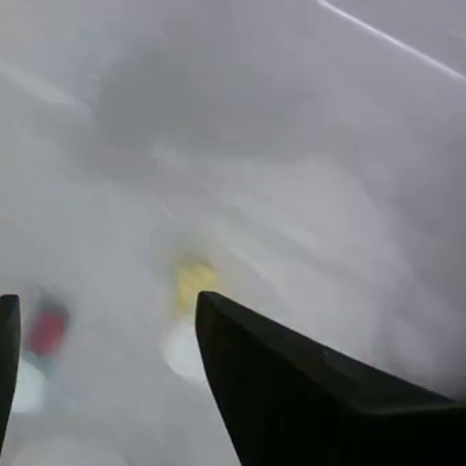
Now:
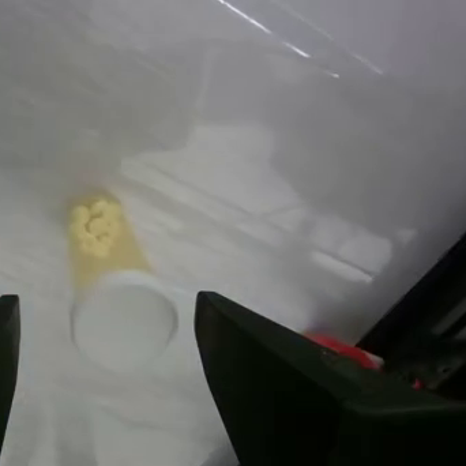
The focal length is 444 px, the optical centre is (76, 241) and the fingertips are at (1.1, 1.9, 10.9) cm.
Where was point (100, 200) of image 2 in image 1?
[200, 265]
